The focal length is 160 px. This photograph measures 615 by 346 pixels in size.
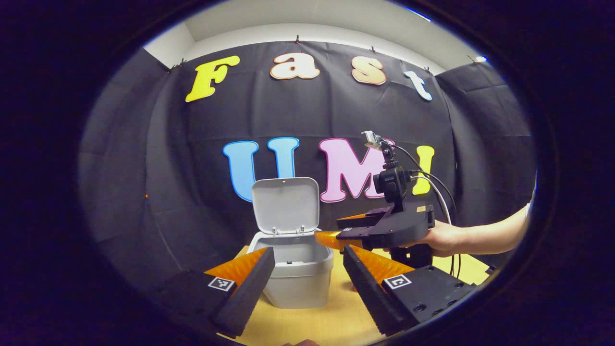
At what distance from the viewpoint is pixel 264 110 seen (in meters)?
0.599

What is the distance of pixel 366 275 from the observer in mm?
80

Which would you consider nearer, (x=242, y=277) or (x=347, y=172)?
(x=242, y=277)

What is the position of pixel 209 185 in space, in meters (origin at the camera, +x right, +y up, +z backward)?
(-0.465, -0.048, -0.630)

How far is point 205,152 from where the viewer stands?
597 millimetres

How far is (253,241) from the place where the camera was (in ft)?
1.306

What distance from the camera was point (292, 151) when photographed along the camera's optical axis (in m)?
0.631

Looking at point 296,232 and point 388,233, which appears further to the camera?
point 296,232

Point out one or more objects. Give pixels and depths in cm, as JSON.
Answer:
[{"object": "pale grey plastic desktop bin", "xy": [301, 278], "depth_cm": 32.3}]

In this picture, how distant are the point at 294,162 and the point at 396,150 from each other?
492 millimetres

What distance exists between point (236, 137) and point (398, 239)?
26.59 inches

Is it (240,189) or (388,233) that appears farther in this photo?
(240,189)

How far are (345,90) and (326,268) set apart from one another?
0.791m

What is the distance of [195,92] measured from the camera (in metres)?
0.522

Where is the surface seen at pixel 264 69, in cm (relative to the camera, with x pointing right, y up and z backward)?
(-21.2, 59.9, -56.9)

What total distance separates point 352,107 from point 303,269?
72.1cm

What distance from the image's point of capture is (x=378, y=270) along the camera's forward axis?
0.084 meters

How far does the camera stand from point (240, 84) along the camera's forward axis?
0.567m
